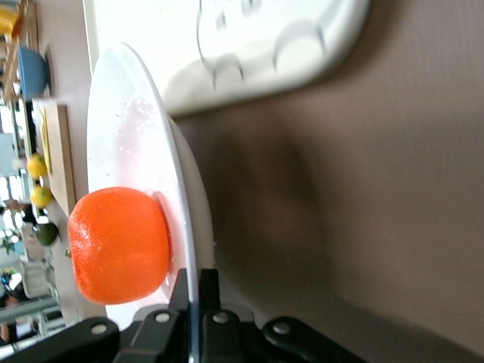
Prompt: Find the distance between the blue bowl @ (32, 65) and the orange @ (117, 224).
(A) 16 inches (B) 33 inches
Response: B

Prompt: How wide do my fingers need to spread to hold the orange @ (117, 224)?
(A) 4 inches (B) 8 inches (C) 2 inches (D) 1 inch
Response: C

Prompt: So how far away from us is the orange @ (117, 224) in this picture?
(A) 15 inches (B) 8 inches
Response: B

